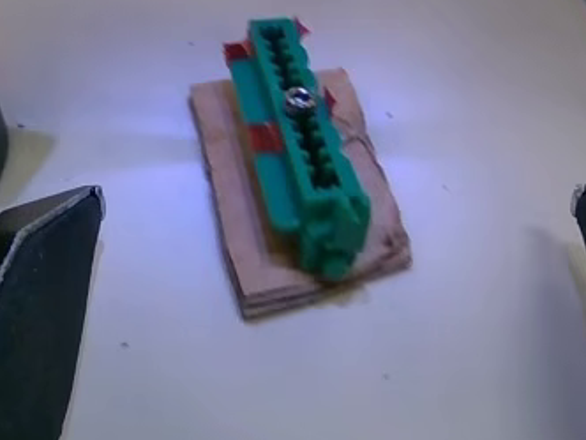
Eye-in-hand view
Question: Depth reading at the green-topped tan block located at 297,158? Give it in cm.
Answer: 9.7 cm.

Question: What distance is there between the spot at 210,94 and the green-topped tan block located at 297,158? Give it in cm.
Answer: 3.3 cm.

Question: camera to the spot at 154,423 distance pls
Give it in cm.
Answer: 8.8 cm.

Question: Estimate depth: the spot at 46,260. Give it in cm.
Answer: 8.3 cm.

